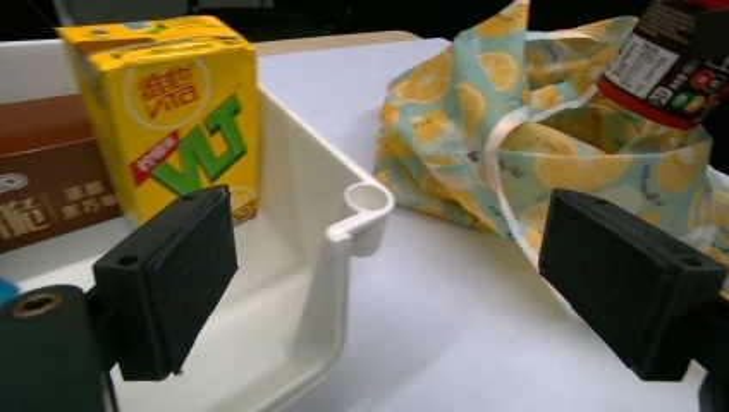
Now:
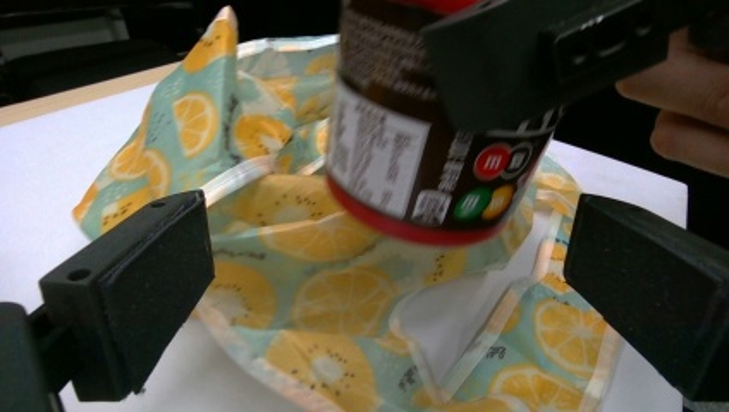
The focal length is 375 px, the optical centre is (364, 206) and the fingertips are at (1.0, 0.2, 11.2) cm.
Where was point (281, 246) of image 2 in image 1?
[540, 170]
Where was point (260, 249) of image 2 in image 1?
[524, 168]
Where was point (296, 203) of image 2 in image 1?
[544, 146]
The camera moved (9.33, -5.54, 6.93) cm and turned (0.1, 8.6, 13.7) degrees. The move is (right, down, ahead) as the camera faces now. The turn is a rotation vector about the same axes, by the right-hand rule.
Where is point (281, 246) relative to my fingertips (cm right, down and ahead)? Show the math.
Same point in image 1: (540, 170)
Lens distortion: small
Without the rotation = (540, 170) rotated by (-0.1, -8.6, -13.7) degrees = (463, 141)
Disparity in x = 463 - 281 = 182 px
Pixels from centre = 463 - 364 = 99 px
Depth = (focal length * move right - pixels from centre * move ahead) / disparity = (375 * 9.33 - 99 * 6.93) / 182 = (3498.75 - 686.07) / 182 = 2812.68 / 182 = 15.5 cm
Right of the camera = (x - centre x) * depth / focal length = (281 - 364) * 15.5 / 375 = -3.4 cm
Down from the camera = (y - centre y) * depth / focal length = (246 - 206) * 15.5 / 375 = 1.7 cm
Offset = (right, down, depth) - fingertips = (-3.4, 1.7, 15.5) - (1.0, 0.2, 11.2) = (-4.4, 1.5, 4.3) cm
Between the fingers? no
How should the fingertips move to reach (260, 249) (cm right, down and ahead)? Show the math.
Same point in image 1: (524, 168)
Lens distortion: small
Without the rotation = (524, 168) rotated by (-0.1, -8.6, -13.7) degrees = (449, 142)
Disparity in x = 449 - 260 = 189 px
Pixels from centre = 449 - 364 = 85 px
Depth = (focal length * move right - pixels from centre * move ahead) / disparity = (375 * 9.33 - 85 * 6.93) / 189 = (3498.75 - 589.05) / 189 = 2909.7 / 189 = 15.4 cm
Right of the camera = (x - centre x) * depth / focal length = (260 - 364) * 15.4 / 375 = -4.3 cm
Down from the camera = (y - centre y) * depth / focal length = (249 - 206) * 15.4 / 375 = 1.8 cm
Offset = (right, down, depth) - fingertips = (-4.3, 1.8, 15.4) - (1.0, 0.2, 11.2) = (-5.3, 1.6, 4.2) cm
Between the fingers? no
